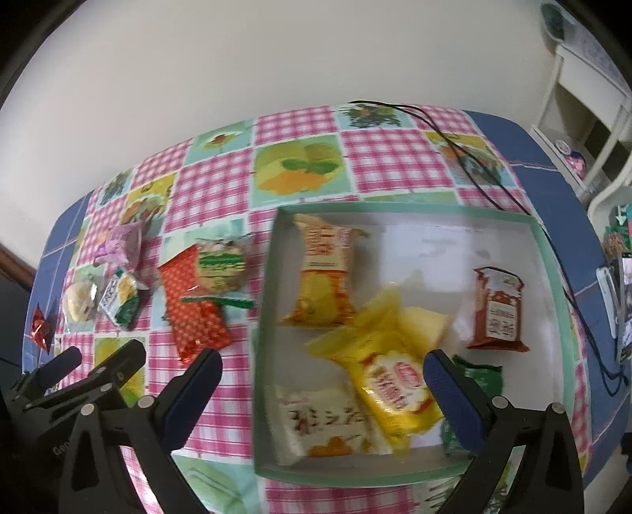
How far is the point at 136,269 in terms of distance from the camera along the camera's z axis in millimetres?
247

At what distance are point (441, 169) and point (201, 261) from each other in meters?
0.295

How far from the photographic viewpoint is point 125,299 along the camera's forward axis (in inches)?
8.03

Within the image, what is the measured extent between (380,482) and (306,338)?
0.131 meters

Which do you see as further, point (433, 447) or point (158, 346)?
point (158, 346)

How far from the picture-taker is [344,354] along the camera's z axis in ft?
0.489

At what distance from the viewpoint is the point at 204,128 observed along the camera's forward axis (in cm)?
33.5

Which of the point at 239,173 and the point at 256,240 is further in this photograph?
the point at 239,173

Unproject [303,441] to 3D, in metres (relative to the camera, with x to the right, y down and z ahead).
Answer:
(-0.012, 0.110, 0.138)

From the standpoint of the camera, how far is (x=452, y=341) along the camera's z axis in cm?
18.0

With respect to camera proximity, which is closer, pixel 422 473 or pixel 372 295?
pixel 422 473

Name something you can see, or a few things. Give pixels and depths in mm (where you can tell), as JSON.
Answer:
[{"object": "black cable", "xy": [486, 170]}, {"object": "green packet", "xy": [480, 375], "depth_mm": 144}, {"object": "white packet", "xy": [316, 422], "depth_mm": 147}, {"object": "orange packet", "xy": [325, 281], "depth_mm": 172}, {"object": "mint-rimmed box", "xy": [395, 206], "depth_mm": 216}, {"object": "red-brown packet", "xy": [498, 308], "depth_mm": 162}]

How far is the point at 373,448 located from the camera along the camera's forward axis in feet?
0.473

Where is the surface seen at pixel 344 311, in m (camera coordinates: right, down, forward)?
(0.017, 0.023, 0.170)

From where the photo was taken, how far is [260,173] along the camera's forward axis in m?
0.276

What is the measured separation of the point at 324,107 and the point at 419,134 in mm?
160

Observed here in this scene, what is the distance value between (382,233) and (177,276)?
0.212 m

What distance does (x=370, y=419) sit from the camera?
5.98 inches
